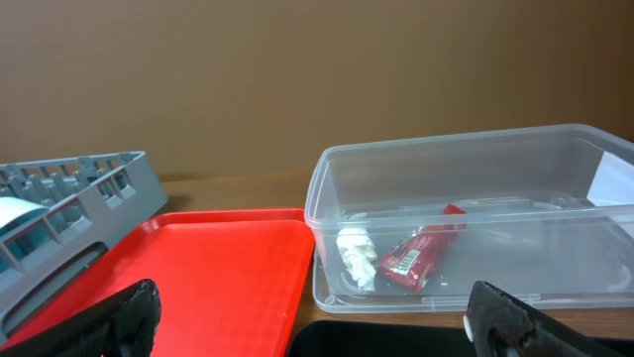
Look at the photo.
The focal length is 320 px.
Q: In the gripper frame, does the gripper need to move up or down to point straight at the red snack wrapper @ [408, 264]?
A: Down
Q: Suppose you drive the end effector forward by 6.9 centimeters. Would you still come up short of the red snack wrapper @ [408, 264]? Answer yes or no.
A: Yes
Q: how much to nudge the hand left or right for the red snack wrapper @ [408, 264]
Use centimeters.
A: Right: 8.3 centimeters
